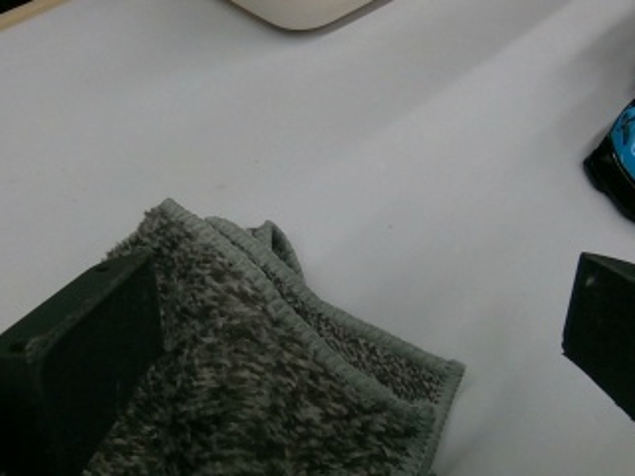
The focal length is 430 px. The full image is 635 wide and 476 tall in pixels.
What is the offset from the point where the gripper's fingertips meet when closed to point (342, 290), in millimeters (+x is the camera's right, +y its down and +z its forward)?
(-2, 13, 52)

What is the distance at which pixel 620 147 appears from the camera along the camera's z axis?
174 mm

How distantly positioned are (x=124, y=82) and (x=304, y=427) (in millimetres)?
238

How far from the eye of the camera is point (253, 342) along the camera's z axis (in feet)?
0.376

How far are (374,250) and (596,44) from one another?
0.184 meters

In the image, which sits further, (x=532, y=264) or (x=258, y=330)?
(x=532, y=264)

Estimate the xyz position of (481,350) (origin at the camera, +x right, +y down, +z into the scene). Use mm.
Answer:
(56, 38, 146)

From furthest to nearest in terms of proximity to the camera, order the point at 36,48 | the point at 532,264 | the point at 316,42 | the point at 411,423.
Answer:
the point at 36,48 → the point at 316,42 → the point at 532,264 → the point at 411,423

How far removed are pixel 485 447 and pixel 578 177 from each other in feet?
0.400

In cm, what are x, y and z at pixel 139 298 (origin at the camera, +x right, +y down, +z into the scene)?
(-3.4, 1.1, 8.2)

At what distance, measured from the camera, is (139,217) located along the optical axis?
7.87 inches

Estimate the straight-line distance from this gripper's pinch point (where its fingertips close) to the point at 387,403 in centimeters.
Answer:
4.0

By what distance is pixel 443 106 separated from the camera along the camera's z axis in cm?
21.9

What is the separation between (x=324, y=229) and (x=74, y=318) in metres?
0.127

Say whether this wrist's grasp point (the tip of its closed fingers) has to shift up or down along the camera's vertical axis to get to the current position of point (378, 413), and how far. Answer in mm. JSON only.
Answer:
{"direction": "down", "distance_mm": 41}

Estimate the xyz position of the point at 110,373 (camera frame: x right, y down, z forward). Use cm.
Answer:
(-3.5, 2.3, 7.2)

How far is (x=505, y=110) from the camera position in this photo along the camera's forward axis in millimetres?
213

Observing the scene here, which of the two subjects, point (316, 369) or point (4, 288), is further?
point (4, 288)

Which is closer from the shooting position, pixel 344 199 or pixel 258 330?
pixel 258 330

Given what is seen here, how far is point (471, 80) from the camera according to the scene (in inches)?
9.03

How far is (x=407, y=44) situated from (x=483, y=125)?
0.266ft

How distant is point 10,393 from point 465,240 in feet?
0.504

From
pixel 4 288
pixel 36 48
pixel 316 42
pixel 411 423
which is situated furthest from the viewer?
pixel 36 48

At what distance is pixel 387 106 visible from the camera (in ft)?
0.736

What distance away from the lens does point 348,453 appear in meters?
0.117

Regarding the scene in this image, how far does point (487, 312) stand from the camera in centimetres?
15.3

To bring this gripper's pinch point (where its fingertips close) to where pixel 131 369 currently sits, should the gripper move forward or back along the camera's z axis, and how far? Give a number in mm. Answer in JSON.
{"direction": "back", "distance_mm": 34}
